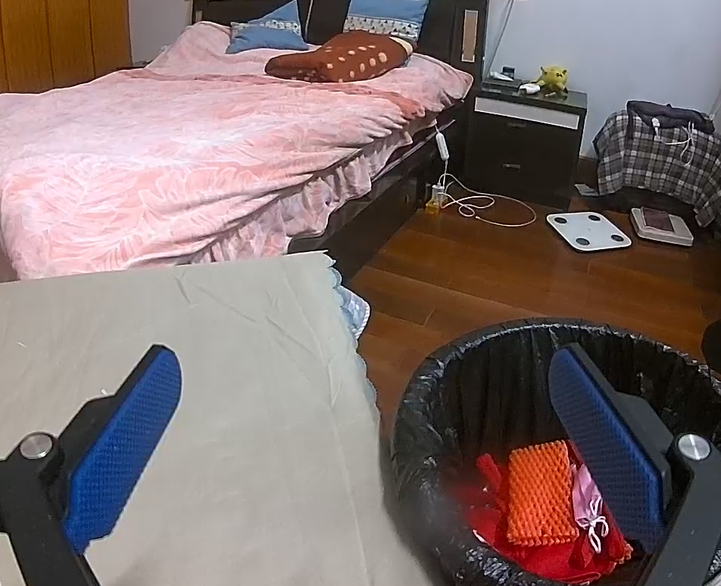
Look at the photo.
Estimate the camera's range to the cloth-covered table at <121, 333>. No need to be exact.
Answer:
0.5 meters
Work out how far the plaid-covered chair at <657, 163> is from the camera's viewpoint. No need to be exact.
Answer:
1.7 meters
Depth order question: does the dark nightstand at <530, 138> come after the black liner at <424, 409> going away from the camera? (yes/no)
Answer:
yes
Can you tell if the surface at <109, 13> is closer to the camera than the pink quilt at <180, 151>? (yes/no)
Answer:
no
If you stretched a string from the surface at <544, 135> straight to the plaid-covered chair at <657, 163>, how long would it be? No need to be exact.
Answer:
0.5 meters
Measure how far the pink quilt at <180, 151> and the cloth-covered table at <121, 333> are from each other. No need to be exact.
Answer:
0.6 meters
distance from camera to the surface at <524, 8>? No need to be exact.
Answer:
1.8 meters
